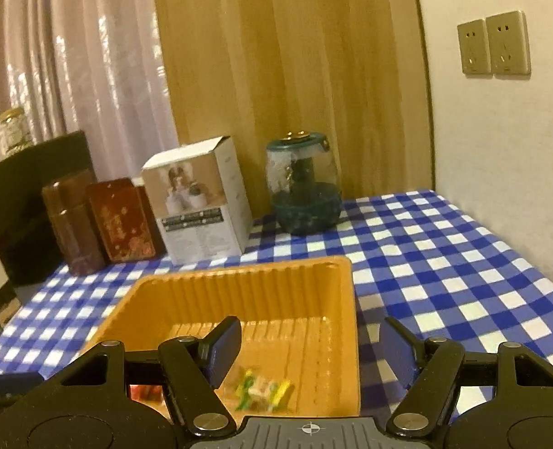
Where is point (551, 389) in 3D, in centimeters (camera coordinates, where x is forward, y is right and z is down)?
(5.0, 6.0, 3.6)

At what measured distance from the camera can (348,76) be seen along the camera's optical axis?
23.56 inches

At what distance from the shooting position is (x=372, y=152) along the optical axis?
0.66 meters

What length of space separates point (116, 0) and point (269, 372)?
1.66 m

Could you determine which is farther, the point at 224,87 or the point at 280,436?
the point at 224,87

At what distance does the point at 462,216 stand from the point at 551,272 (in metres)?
0.22

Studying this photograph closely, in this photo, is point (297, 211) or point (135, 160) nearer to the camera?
point (297, 211)

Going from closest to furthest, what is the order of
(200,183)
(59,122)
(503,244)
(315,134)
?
(503,244), (200,183), (315,134), (59,122)

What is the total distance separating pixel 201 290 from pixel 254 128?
35.4cm

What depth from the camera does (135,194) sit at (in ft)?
1.87

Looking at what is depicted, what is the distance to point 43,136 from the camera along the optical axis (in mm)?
1368

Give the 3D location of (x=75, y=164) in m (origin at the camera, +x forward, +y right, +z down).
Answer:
(0.899, -0.615, -0.187)

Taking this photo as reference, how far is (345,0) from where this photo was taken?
0.54 m

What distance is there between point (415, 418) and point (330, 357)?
28.3 centimetres

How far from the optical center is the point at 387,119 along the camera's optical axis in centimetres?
63.0

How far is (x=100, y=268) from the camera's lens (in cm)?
61.9

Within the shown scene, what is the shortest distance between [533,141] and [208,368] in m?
0.44

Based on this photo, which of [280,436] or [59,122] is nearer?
[280,436]

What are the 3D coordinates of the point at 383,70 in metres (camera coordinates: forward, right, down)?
(0.592, 0.200, -0.302)

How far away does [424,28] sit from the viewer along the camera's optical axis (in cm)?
55.3

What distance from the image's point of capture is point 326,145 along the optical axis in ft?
1.80

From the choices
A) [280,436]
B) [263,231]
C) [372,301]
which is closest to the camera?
[280,436]

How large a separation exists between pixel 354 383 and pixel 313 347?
0.436 feet
